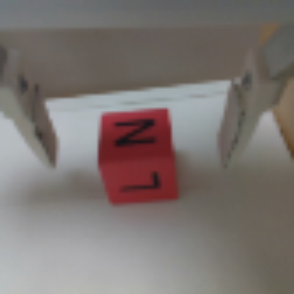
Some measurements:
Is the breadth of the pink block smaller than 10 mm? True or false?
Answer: False.
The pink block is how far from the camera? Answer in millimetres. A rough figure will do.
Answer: Along the camera's viewing axis, the pink block is 154 mm out.
